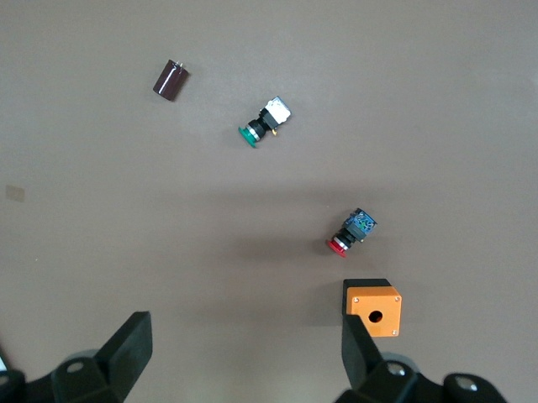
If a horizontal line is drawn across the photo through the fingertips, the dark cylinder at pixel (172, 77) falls above it.
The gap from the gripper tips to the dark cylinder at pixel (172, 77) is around 40.9 cm.
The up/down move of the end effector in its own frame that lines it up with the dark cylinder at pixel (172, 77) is 20.4 cm up.
